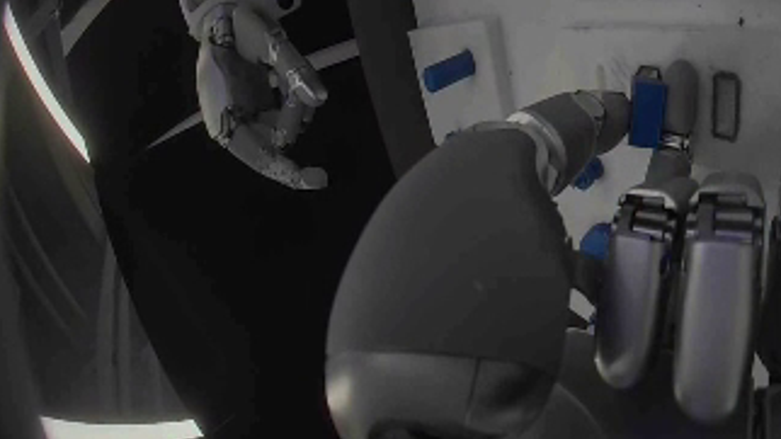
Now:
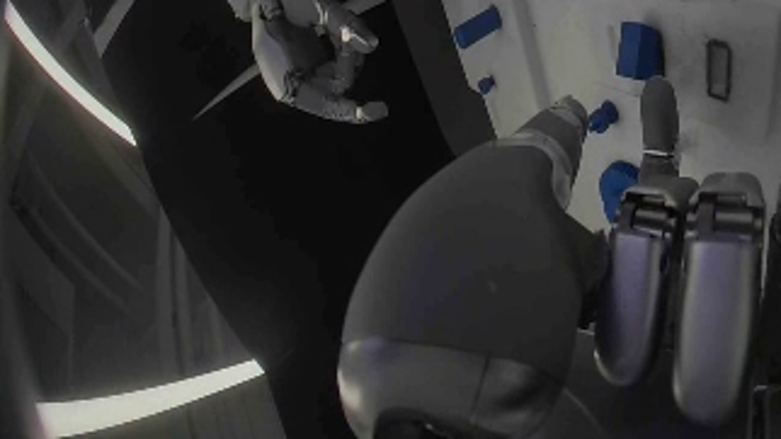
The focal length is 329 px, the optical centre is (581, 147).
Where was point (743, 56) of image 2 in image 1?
[753, 88]
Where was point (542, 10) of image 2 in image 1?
[520, 56]
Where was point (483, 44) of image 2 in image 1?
[454, 91]
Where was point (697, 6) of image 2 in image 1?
[702, 35]
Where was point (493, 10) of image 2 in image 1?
[467, 55]
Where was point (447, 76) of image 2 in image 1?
[411, 135]
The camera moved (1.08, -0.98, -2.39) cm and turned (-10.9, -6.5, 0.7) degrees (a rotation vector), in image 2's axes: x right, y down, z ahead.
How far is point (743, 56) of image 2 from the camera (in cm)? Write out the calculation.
In image 1: (753, 88)
Lens distortion: too large to triangulate
Estimated depth ≈ 12.6 cm
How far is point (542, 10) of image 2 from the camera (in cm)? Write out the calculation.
In image 1: (520, 56)
Lens distortion: too large to triangulate
Estimated depth ≈ 22.9 cm
